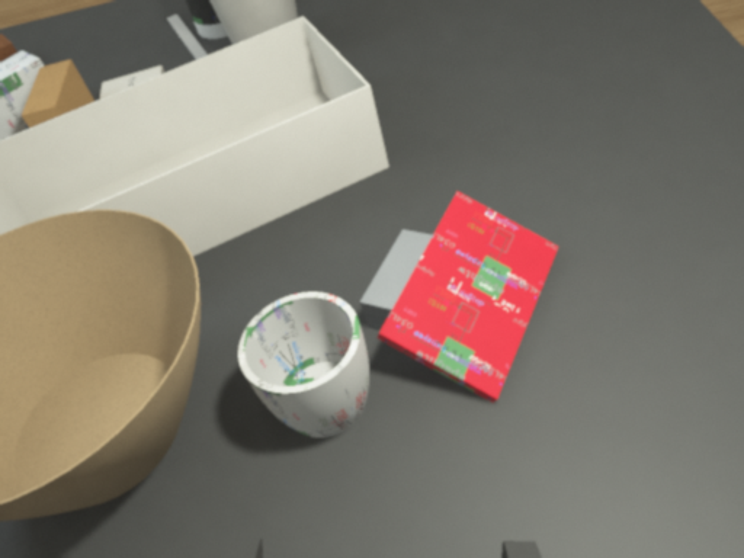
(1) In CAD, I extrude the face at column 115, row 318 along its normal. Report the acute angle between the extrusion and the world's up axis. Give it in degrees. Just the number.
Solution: 60
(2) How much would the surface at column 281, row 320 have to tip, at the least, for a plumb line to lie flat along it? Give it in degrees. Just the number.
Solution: 2
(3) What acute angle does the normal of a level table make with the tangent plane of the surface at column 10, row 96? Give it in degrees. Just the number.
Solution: 0
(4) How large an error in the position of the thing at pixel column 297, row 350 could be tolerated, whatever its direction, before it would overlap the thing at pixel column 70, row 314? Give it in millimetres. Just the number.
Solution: 21
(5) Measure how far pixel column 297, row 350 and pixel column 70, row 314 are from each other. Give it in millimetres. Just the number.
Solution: 153
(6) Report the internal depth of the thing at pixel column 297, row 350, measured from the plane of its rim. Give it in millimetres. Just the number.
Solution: 51
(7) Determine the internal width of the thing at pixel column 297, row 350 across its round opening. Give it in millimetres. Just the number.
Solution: 58
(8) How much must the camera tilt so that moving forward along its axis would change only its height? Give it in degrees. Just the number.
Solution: 44
